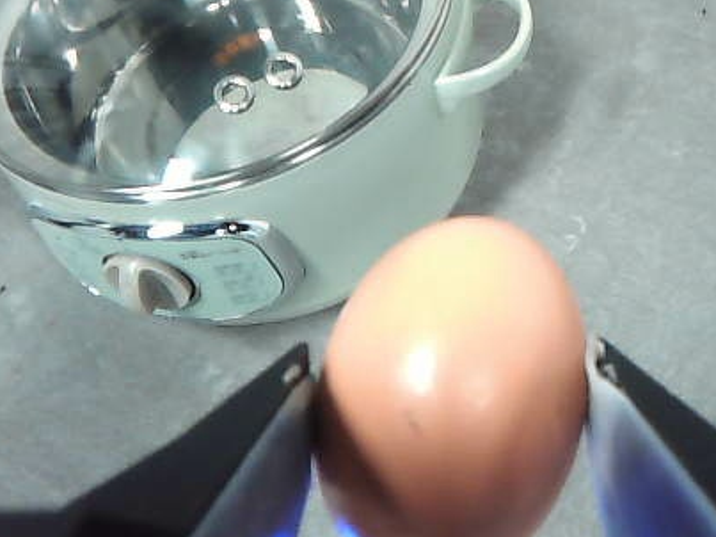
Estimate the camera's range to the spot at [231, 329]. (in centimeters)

44.9 centimeters.

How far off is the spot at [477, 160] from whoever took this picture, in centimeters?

47.0 centimeters.

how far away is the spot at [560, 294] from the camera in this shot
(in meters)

0.122 meters.

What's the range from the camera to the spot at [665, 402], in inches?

4.1 inches.

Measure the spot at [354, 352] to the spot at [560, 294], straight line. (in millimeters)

33 millimeters.

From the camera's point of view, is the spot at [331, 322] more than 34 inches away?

No.

